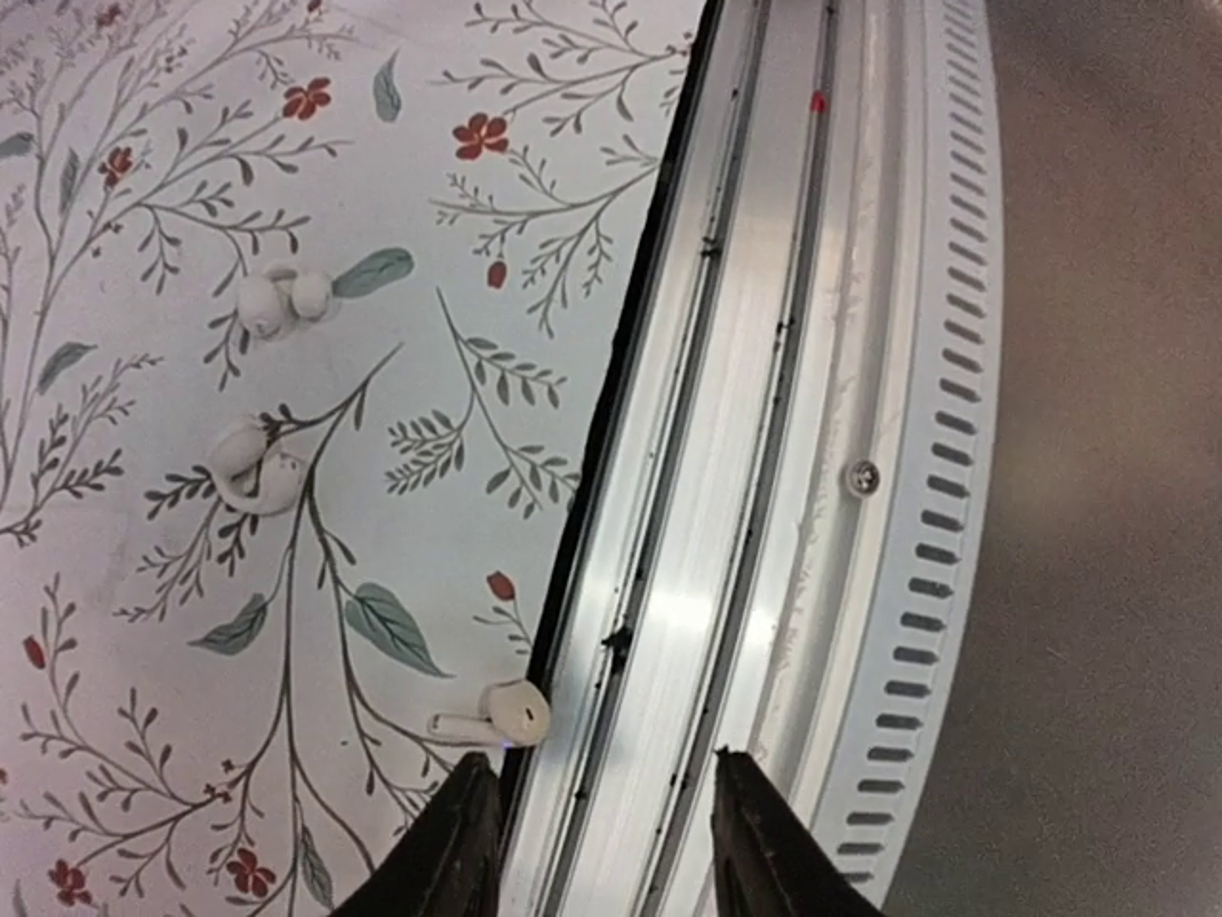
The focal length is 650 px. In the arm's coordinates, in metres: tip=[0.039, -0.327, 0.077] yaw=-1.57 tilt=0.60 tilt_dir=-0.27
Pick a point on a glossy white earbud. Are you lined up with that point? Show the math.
Glossy white earbud: at (516, 715)
Going straight down, the gripper lands at: (558, 679)
Gap right in the picture ≈ -0.012 m
Gap up in the picture ≈ -0.007 m
Picture right, in the arm's axes = (cos(yaw), sin(yaw)) = (cos(-1.57), sin(-1.57)) = (0.001, -1.000)
Picture up, in the arm's axes = (-sin(yaw), cos(yaw)) = (1.000, 0.001)
Move = gap right × picture right + gap up × picture up = -0.012 × (0.001, -1.000) + (-0.007) × (1.000, 0.001) = (-0.007, 0.012) m
Goal = tip + move = (0.039, -0.327) + (-0.007, 0.012) = (0.032, -0.315) m
Distance to move = √((-0.007)² + 0.012²) = 0.014 m
Lined up (within 0.02 m)? 0.014 < 0.02, so yes
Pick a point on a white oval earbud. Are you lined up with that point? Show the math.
White oval earbud: at (264, 314)
Going straight down, the gripper lands at: (558, 679)
Gap right in the picture ≈ -0.082 m
Gap up in the picture ≈ 0.097 m
Picture right, in the arm's axes = (cos(yaw), sin(yaw)) = (cos(-1.57), sin(-1.57)) = (0.001, -1.000)
Picture up, in the arm's axes = (-sin(yaw), cos(yaw)) = (1.000, 0.001)
Move = gap right × picture right + gap up × picture up = -0.082 × (0.001, -1.000) + 0.097 × (1.000, 0.001) = (0.097, 0.082) m
Goal = tip + move = (0.039, -0.327) + (0.097, 0.082) = (0.136, -0.245) m
Distance to move = √(0.097² + 0.082²) = 0.127 m
Lined up (within 0.02 m)? 0.127 ≥ 0.02, so no
